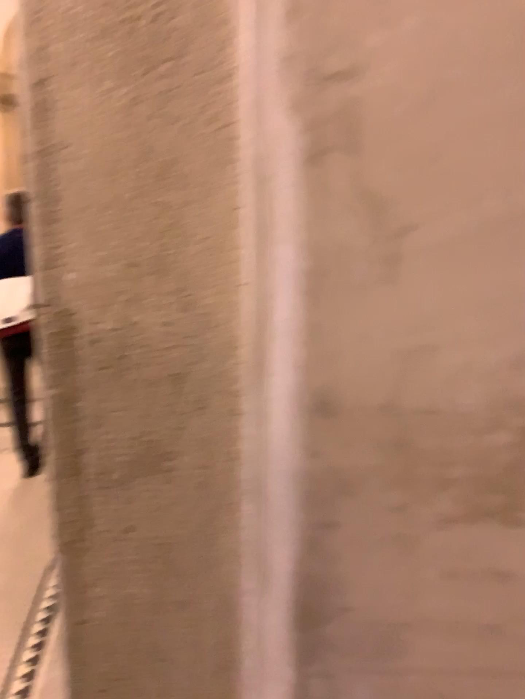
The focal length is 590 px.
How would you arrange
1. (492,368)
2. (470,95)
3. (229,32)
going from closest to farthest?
1. (470,95)
2. (492,368)
3. (229,32)

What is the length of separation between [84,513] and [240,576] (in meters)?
0.15

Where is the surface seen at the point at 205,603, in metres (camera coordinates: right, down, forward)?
(-0.05, 0.23, 0.53)

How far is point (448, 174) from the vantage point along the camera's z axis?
0.36 metres

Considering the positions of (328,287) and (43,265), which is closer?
(328,287)

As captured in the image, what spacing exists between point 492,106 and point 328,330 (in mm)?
165

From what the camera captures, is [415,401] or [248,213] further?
[248,213]

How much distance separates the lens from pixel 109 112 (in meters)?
0.43

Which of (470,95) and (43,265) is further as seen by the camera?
(43,265)

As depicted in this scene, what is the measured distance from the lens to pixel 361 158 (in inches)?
14.4

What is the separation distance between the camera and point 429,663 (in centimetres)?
42

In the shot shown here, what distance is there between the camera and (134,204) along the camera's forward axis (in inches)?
17.7

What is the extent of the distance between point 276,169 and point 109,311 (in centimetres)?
18

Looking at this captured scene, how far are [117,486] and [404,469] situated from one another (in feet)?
0.78

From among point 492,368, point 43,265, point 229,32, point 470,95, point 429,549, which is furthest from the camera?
point 43,265

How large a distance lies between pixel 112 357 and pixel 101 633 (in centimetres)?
25

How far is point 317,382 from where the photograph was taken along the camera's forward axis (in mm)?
398

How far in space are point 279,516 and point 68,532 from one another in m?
0.19

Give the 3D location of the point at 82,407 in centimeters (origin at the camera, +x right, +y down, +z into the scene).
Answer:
(-15, 5, 48)

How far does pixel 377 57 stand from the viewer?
0.35 m

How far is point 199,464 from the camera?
50cm

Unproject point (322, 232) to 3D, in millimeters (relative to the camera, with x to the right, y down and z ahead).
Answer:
(38, -74, 378)

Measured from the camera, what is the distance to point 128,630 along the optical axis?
1.71 ft
